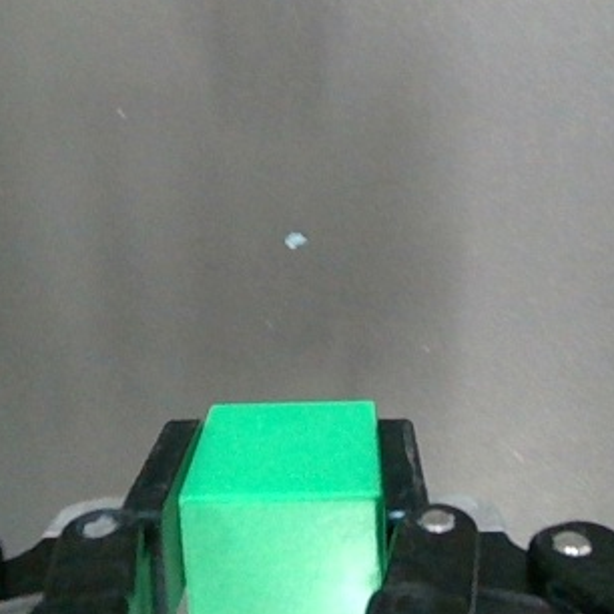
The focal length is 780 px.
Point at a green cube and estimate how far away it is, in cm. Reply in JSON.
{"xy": [281, 528], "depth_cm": 12.4}
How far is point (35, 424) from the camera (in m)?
0.293
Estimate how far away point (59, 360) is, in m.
0.284
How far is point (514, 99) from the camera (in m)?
0.245
